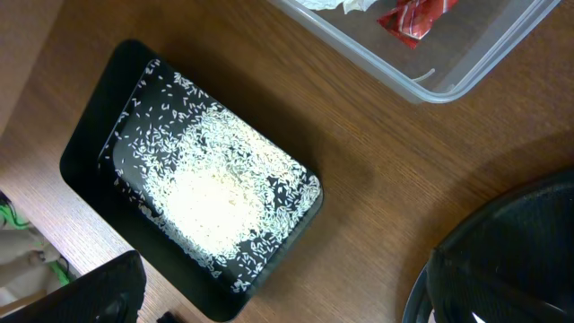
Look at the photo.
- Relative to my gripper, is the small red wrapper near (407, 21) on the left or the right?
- Right
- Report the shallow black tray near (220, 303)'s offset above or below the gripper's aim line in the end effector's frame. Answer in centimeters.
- Down 20.1 cm
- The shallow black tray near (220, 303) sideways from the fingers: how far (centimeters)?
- Left 7.3 cm
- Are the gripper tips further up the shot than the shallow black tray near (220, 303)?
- Yes
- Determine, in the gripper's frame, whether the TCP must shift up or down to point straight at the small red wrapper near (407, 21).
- Up
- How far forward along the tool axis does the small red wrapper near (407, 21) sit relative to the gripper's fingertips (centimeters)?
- 19.5 cm
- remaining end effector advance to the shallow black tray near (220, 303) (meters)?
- 0.142 m
